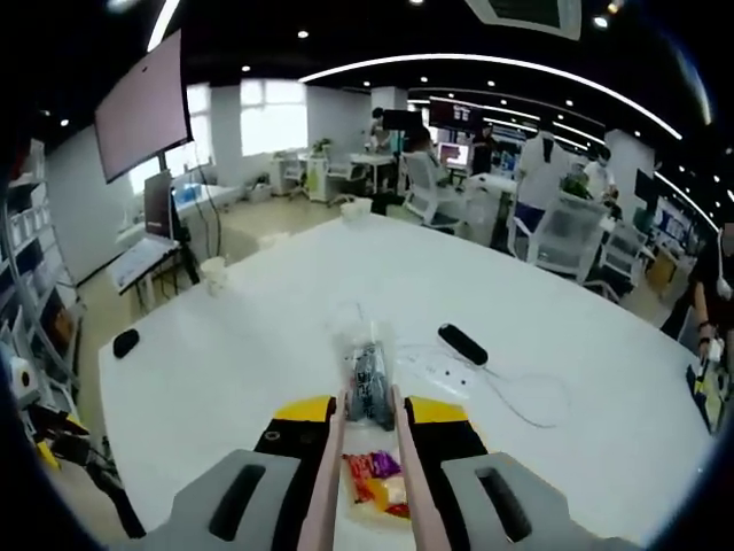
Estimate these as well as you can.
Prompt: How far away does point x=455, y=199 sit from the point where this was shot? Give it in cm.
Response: From the viewpoint of this photo, point x=455, y=199 is 175.8 cm away.

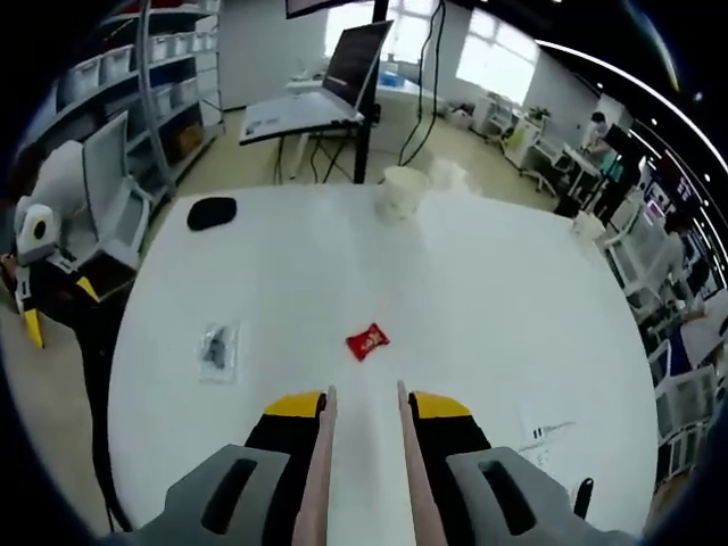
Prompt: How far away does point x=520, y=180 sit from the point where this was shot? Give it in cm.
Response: From the viewpoint of this photo, point x=520, y=180 is 259.0 cm away.

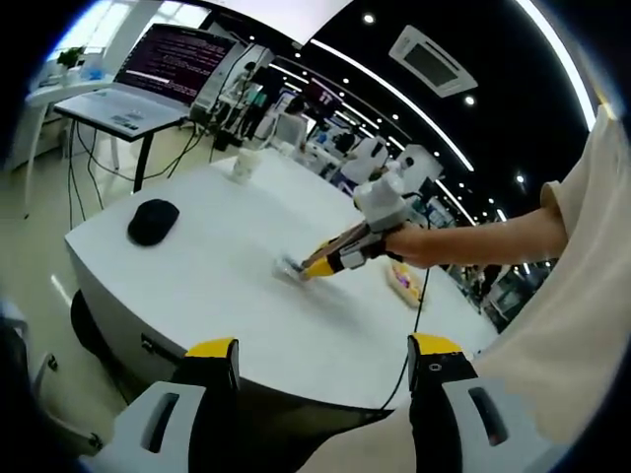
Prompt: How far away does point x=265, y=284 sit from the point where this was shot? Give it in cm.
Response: From the viewpoint of this photo, point x=265, y=284 is 31.6 cm away.

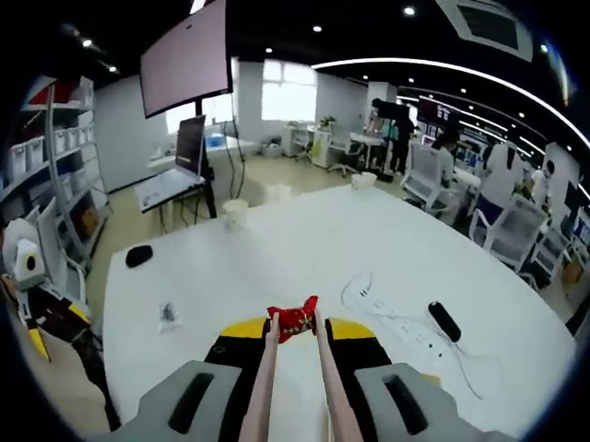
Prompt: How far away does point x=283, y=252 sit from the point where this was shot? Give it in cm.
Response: From the viewpoint of this photo, point x=283, y=252 is 51.1 cm away.

